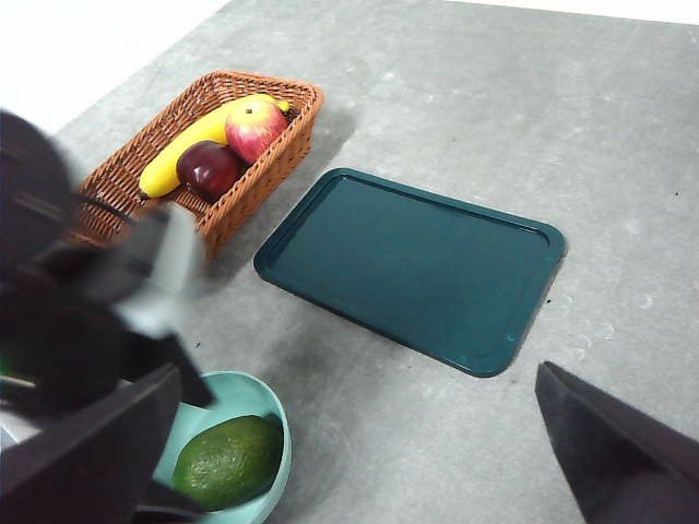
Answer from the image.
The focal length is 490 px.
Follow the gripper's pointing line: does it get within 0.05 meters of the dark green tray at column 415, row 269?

no

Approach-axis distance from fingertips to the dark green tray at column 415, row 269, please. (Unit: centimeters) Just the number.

31.9

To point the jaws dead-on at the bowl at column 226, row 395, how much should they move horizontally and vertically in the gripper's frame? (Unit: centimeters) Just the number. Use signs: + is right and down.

-10.1, 16.2

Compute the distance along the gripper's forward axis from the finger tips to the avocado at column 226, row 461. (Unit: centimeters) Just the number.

15.7

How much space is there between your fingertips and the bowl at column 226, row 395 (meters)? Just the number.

0.285

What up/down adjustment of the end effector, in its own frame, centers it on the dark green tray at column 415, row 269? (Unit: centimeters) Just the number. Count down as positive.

10.1

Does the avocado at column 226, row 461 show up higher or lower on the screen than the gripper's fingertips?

lower

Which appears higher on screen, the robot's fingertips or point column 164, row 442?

the robot's fingertips

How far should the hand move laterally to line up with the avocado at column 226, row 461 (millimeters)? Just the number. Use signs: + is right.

-89

